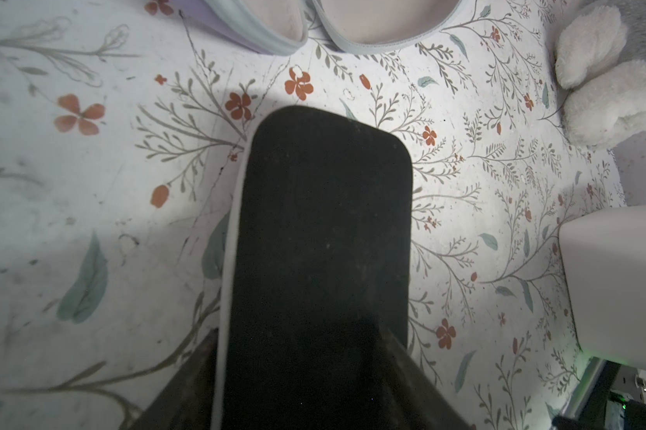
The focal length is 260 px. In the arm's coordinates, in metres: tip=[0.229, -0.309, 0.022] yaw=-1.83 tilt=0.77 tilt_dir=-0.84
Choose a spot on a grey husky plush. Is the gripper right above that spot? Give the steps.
Grey husky plush: pixel (606, 52)
Spot straight below the gripper: (305, 341)
Offset right in the image ~ 0.364 m
Offset up in the image ~ 0.219 m
Image right, in the arm's axes = (cos(yaw), sin(yaw)) = (cos(-1.83), sin(-1.83)) = (-0.256, -0.967)
Image up, in the arm's axes = (-sin(yaw), cos(yaw)) = (0.967, -0.256)
Move = offset right * image right + offset up * image up = 0.364 * (-0.256, -0.967) + 0.219 * (0.967, -0.256) = (0.119, -0.408) m
Goal = tip + move = (0.229, -0.309) + (0.119, -0.408) = (0.348, -0.717) m
Distance to move = sqrt(0.119**2 + (-0.408)**2) = 0.425 m
Lined up (within 0.02 m)? 0.425 >= 0.02, so no
